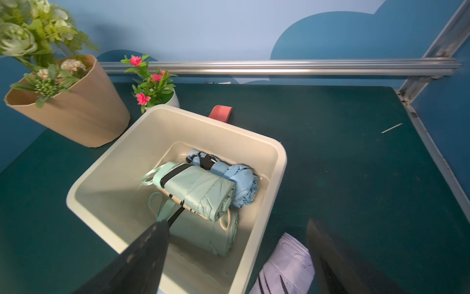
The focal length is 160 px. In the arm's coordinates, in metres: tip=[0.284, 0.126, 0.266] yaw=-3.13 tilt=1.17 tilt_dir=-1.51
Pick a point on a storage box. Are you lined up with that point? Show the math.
Storage box: at (108, 196)
Spot straight below the gripper: (252, 262)
Error right in the picture ≈ -0.268 m
Error up in the picture ≈ 0.103 m
Picture right, in the arm's axes = (cos(yaw), sin(yaw)) = (cos(-3.13), sin(-3.13)) = (-1.000, -0.012)
Picture up, in the arm's axes = (-sin(yaw), cos(yaw)) = (0.012, -1.000)
Move = error right × picture right + error up × picture up = -0.268 × (-1.000, -0.012) + 0.103 × (0.012, -1.000) = (0.269, -0.100) m
Target = tip + move = (0.284, 0.126) + (0.269, -0.100) = (0.553, 0.026) m
Length of the move = √(0.269² + (-0.100)²) = 0.287 m
Lined up (within 0.02 m)? 0.287 ≥ 0.02, so no
